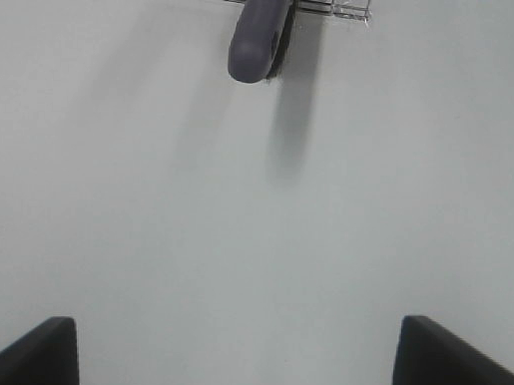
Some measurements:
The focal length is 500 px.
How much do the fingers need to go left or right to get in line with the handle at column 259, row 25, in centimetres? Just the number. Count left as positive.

-1.9

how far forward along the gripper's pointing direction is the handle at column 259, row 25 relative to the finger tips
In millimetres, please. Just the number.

234

